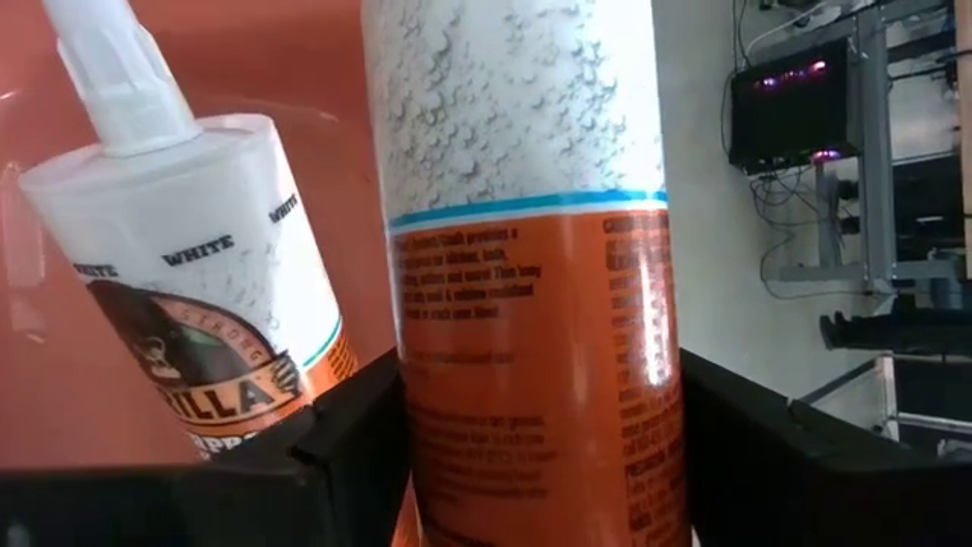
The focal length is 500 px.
lateral and vertical fingertip move to the orange-and-white sealant tube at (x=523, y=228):
0.3 in to the left; 1.5 in up
